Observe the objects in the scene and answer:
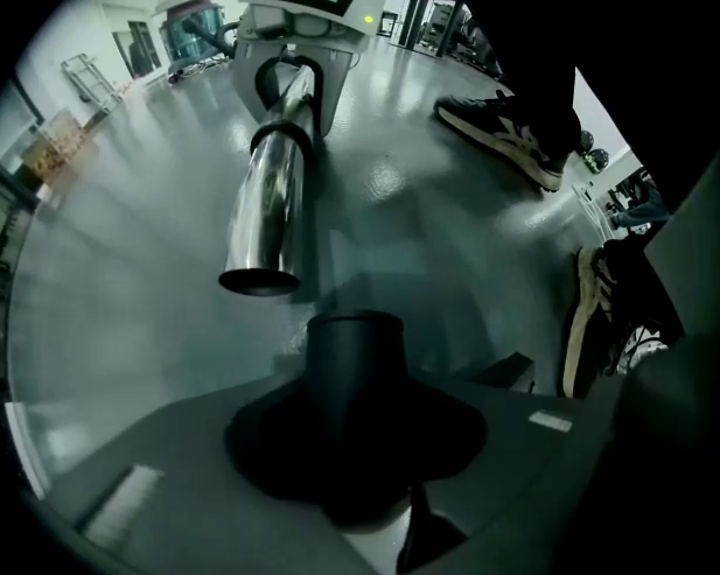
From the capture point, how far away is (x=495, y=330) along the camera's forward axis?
141 millimetres

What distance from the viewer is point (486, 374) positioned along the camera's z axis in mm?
128

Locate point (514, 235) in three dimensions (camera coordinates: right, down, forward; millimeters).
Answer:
(199, -66, 181)

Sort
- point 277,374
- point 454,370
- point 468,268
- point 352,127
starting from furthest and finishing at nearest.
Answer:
point 352,127, point 468,268, point 454,370, point 277,374

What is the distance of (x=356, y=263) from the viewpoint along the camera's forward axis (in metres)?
0.136

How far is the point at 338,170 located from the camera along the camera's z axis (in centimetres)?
16.0

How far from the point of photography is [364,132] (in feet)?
0.616

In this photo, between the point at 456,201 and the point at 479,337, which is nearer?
the point at 479,337

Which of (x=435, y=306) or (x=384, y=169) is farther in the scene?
(x=384, y=169)

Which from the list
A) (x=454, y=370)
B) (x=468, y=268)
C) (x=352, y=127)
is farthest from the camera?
(x=352, y=127)

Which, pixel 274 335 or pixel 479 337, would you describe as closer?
pixel 274 335

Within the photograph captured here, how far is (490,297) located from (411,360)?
0.103 metres

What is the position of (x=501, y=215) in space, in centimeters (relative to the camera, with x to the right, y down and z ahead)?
(18.6, -9.4, 18.6)

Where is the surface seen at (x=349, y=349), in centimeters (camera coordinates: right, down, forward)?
(-0.6, 3.4, 9.4)

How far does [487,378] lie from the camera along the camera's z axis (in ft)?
0.418

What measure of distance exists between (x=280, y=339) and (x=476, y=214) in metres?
0.236

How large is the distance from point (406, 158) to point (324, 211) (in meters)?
0.133

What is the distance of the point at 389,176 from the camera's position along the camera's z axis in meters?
0.168

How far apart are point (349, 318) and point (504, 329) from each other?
15.6 cm

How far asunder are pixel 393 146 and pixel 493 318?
0.755 ft

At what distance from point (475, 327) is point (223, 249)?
225mm

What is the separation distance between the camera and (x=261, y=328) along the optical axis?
112mm

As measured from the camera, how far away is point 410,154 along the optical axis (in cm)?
18.6
